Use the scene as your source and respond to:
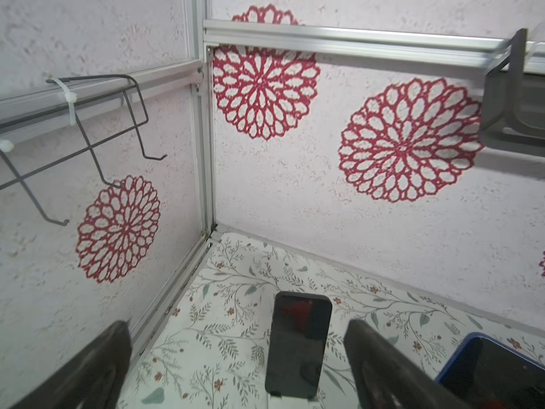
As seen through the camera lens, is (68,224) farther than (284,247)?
No

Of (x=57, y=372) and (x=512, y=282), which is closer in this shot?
(x=57, y=372)

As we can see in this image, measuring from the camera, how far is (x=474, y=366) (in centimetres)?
27.3

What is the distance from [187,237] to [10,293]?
0.337 meters

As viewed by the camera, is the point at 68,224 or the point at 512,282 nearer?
the point at 68,224

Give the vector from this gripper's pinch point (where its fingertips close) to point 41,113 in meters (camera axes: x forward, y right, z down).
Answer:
(0.093, -0.204, -0.130)

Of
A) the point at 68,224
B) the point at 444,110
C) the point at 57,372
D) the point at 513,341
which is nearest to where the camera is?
the point at 57,372

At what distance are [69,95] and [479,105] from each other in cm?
51.8

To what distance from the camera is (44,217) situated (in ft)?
0.779

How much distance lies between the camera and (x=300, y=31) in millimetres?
348

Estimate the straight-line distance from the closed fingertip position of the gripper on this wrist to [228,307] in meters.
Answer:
0.382

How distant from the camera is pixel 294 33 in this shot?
1.150 feet

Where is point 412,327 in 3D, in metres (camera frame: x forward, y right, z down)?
(0.465, 0.256, 0.215)

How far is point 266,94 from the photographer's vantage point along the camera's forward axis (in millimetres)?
416

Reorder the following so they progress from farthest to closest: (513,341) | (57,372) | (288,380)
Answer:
(513,341) → (288,380) → (57,372)

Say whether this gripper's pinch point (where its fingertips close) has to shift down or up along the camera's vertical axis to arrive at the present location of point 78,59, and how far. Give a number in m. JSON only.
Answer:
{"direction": "up", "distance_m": 0.200}

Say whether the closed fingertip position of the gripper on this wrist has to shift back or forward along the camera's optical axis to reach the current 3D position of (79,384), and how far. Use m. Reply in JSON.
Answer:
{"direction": "back", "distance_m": 0.037}

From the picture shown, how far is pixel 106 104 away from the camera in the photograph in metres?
0.256

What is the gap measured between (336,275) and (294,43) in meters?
0.436

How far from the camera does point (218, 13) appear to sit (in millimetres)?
379

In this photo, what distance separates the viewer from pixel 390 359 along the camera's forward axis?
7.6cm

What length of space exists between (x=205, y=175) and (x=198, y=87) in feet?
0.596

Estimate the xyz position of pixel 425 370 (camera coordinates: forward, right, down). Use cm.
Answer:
(41.3, 24.8, 25.6)

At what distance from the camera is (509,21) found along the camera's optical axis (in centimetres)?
32.1

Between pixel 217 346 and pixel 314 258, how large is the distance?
0.935ft

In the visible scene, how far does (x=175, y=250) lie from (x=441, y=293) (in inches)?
23.44

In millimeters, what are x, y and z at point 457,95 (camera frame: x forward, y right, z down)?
(363, 262, -147)
